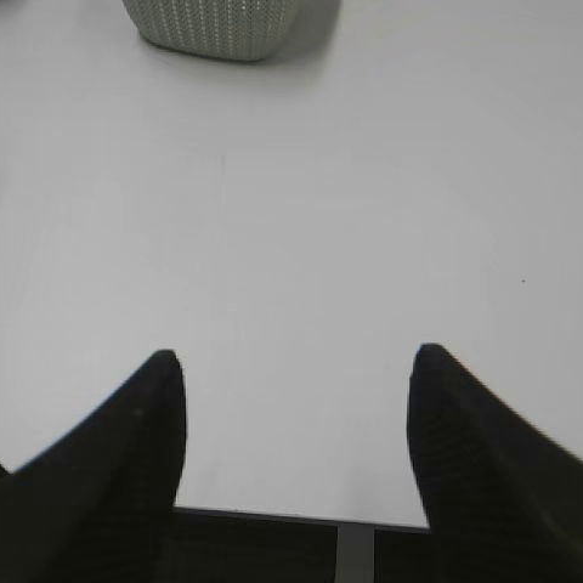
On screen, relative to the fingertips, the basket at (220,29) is higher.
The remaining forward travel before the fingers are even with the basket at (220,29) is 38.2 cm.
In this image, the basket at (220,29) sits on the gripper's left.
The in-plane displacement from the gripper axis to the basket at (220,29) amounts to 5.3 cm left and 5.2 cm up.
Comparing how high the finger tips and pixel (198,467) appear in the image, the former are higher.
